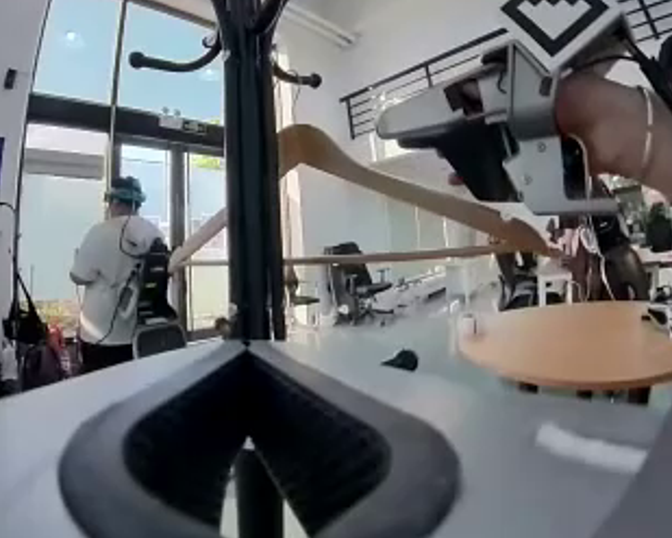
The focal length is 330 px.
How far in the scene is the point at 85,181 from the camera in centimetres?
267.7

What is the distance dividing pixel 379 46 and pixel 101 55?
436.1 centimetres

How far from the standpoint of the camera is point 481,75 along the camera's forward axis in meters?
0.208

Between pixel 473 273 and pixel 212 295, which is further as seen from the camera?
pixel 473 273

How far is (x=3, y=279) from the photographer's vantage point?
6.454 feet

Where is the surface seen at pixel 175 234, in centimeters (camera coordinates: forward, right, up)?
(353.0, -185.8, 34.8)

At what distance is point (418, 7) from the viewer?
13.871 ft

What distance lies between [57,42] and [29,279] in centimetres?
267.6

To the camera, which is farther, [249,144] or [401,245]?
[401,245]

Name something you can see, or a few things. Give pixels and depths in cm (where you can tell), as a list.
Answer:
- coat rack (244, 57): 28.9 cm
- clothes hanger (381, 184)

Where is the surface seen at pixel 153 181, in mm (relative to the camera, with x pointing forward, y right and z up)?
(3273, -2074, 938)

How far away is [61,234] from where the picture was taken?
8.290 ft

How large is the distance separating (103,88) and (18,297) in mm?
2451

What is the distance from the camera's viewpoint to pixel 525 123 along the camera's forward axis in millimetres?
195

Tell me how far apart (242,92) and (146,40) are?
14.339ft

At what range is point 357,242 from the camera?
5782 mm

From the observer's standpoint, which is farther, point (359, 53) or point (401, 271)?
point (401, 271)

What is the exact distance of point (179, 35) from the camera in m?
3.334
